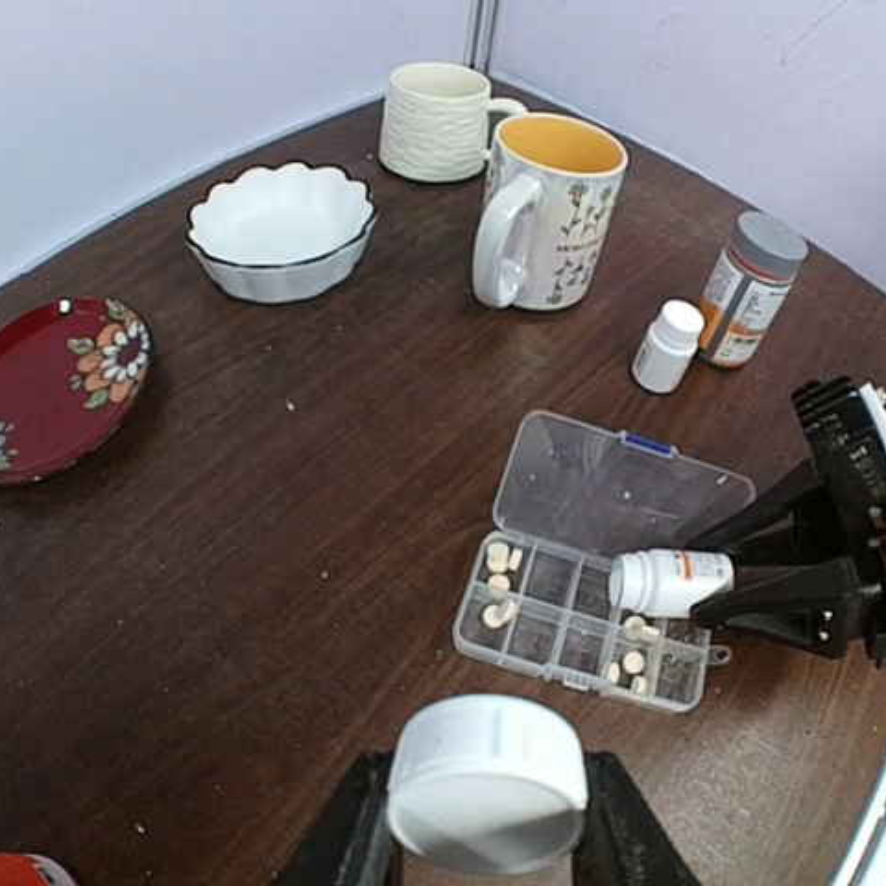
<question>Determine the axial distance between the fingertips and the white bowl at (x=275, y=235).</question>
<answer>41.1 centimetres</answer>
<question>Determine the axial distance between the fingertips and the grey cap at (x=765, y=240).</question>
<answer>31.7 centimetres</answer>
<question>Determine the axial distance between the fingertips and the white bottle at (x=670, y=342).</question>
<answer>30.9 centimetres</answer>
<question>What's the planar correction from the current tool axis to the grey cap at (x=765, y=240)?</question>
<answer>right: 17.7 centimetres; up: 7.0 centimetres</answer>
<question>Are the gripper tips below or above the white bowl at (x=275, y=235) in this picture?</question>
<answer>below</answer>
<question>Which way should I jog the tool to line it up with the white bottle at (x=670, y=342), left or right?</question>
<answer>right</answer>
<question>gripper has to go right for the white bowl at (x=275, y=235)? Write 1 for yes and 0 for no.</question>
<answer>0</answer>
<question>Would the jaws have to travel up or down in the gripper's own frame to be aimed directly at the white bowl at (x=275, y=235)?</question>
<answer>up</answer>
